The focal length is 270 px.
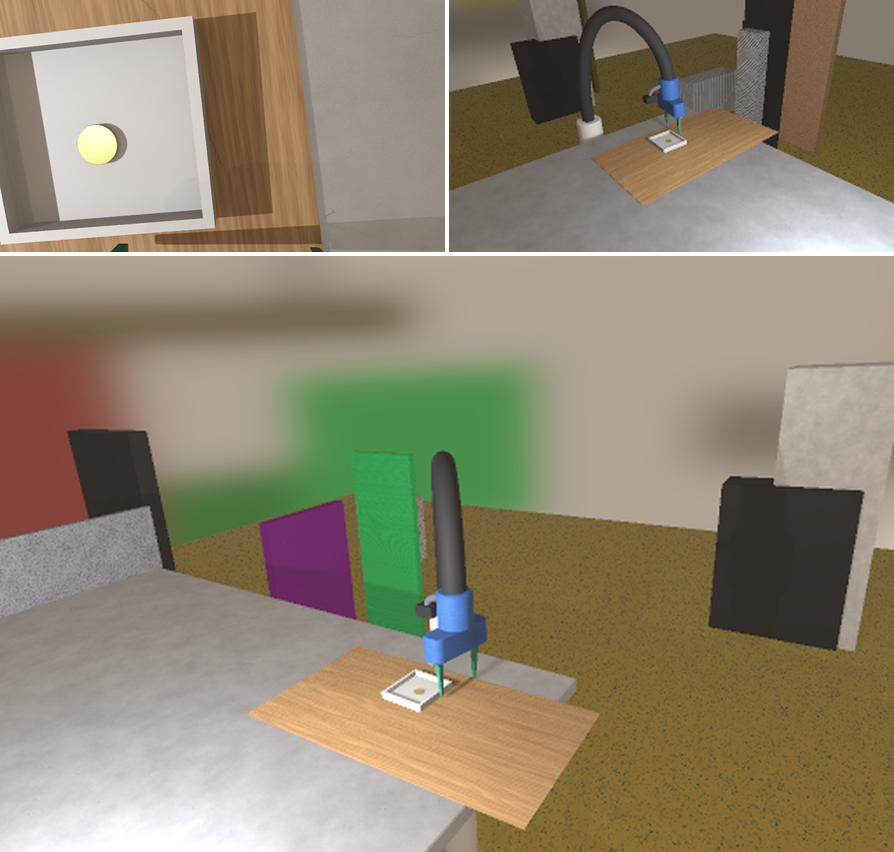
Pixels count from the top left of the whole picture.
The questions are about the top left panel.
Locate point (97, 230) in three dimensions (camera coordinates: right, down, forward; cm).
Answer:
(-5.5, 4.6, 12.0)

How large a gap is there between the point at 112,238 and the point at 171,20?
0.10m

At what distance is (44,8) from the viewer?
123 mm

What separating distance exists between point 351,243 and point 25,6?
0.19 metres

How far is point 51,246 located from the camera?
5.33 inches

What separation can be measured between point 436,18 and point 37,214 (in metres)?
0.20

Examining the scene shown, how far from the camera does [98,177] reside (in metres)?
0.13

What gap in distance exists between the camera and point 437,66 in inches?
4.76

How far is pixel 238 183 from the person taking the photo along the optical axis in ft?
0.42

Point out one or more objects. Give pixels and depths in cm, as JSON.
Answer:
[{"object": "coin", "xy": [98, 144], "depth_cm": 12.3}, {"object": "tray", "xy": [118, 97], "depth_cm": 12.3}]

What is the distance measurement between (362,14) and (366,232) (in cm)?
10.0

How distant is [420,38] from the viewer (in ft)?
0.39

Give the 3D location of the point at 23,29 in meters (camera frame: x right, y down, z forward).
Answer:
(-0.090, -0.044, 0.124)

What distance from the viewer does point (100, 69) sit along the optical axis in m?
0.12

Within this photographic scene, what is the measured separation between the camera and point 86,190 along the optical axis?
128 mm
